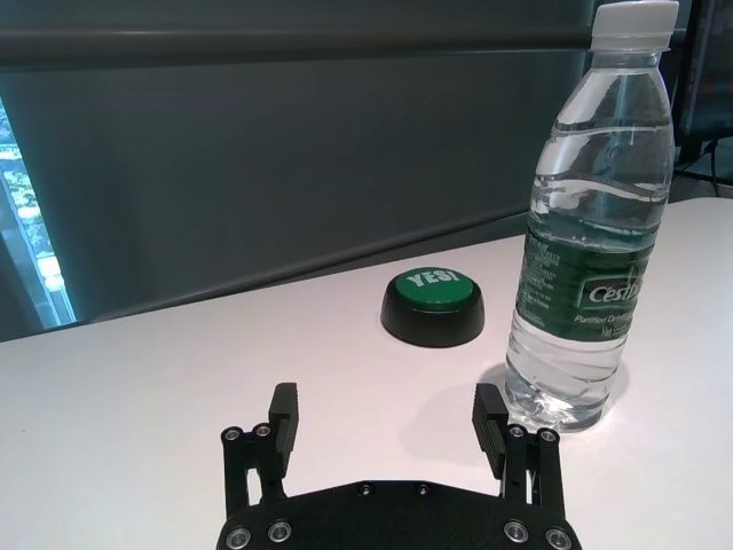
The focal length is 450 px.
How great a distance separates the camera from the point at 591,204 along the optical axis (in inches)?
8.14

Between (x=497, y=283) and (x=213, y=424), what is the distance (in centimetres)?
29.1

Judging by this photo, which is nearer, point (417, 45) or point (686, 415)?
point (686, 415)

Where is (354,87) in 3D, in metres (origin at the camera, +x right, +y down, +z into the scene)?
(-0.014, -0.307, 0.737)

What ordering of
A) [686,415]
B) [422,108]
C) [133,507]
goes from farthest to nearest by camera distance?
1. [422,108]
2. [686,415]
3. [133,507]

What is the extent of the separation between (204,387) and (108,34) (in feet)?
1.390

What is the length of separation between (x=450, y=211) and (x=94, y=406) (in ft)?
2.617

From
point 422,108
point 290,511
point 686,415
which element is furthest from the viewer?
point 422,108

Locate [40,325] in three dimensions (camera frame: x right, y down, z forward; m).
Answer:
(-0.533, 0.085, 0.735)

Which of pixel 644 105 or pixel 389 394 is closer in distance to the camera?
pixel 644 105

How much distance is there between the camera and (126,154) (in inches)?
25.66

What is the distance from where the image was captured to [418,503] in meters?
0.102

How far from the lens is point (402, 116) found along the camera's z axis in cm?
81.1

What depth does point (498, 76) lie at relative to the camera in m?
0.910

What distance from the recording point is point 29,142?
60.7cm

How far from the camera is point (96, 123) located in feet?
2.043

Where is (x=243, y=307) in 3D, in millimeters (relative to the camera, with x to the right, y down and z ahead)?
(-110, 31, 413)

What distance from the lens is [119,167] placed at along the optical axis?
657 mm

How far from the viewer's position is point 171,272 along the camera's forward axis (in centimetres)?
74.5

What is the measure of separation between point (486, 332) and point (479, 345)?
0.81 inches

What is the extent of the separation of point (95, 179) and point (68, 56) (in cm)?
21.0

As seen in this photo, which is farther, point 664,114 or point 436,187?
point 436,187

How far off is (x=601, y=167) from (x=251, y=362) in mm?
261
